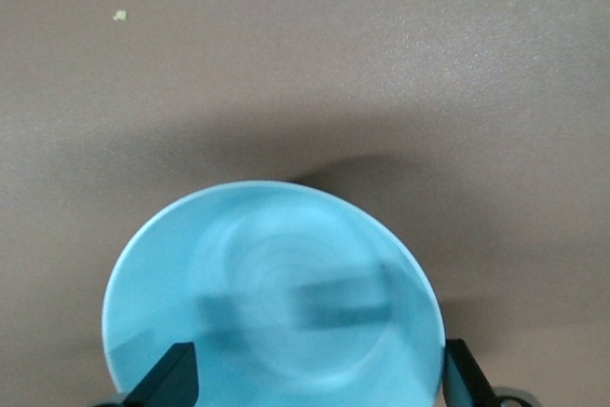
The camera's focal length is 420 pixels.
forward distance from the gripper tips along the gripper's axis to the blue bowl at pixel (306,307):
23 millimeters
